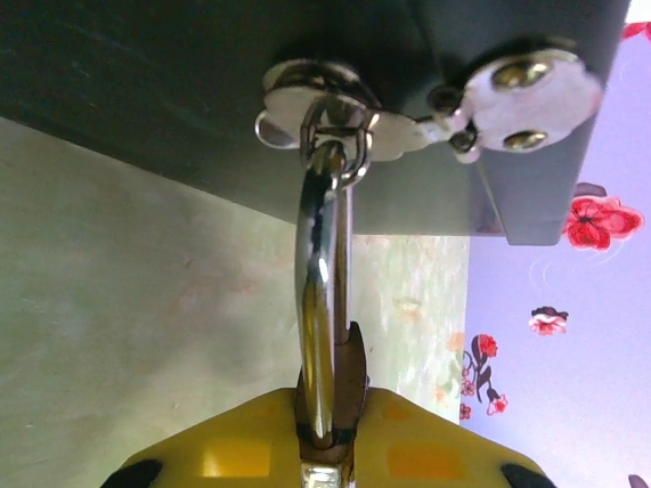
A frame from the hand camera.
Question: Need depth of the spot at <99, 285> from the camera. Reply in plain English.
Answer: Around 8.9 centimetres.

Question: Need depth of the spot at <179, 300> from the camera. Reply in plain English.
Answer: Around 11.0 centimetres.

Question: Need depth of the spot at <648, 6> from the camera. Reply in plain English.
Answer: Around 26.2 centimetres.

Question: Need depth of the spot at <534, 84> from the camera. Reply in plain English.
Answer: Around 5.1 centimetres.

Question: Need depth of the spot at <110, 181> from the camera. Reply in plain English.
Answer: Around 9.1 centimetres.

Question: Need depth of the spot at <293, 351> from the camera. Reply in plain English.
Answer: Around 16.2 centimetres.

